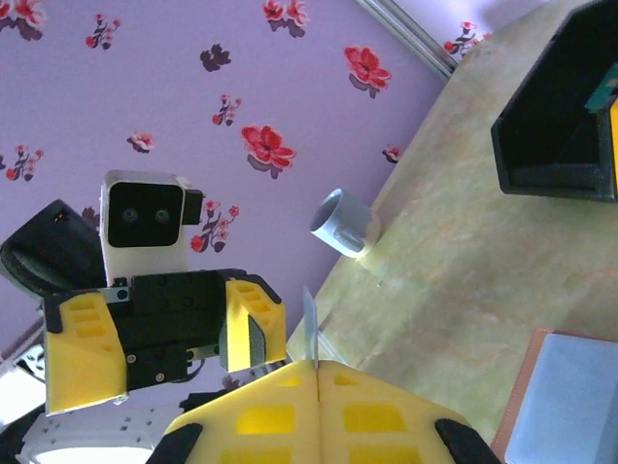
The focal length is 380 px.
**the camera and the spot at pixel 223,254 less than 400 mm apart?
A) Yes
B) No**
B

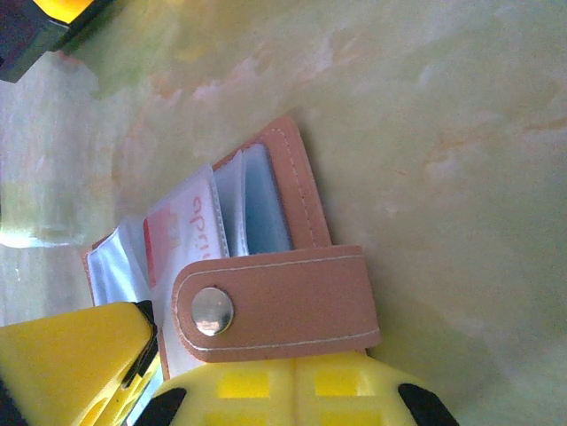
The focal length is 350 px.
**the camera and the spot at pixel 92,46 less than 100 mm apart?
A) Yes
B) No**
B

